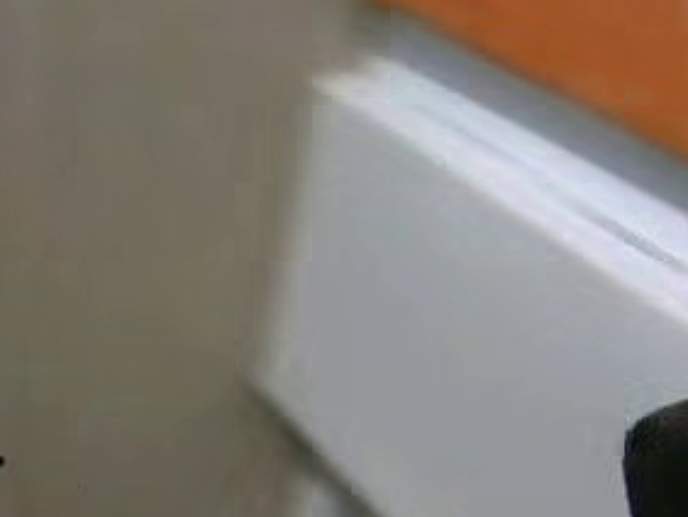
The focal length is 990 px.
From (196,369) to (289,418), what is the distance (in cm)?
4.5

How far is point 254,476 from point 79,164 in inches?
8.54

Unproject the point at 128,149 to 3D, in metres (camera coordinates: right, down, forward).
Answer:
(-0.075, -0.037, 0.343)

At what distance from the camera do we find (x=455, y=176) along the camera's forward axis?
0.334m

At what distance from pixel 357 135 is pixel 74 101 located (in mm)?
101

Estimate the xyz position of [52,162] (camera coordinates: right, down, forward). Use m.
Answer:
(-0.097, -0.032, 0.326)

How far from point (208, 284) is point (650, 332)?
7.06 inches

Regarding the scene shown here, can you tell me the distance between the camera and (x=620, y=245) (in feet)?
1.004

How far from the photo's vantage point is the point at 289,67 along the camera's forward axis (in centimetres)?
37.1

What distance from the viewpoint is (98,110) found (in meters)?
0.328

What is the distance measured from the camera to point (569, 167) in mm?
325

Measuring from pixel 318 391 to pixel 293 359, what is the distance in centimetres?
1.8

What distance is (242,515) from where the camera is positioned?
503 millimetres

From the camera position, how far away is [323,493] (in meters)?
0.487

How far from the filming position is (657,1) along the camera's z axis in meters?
0.294

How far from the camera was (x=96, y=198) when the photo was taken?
1.133ft

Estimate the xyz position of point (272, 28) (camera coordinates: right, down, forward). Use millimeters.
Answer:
(-26, -80, 358)
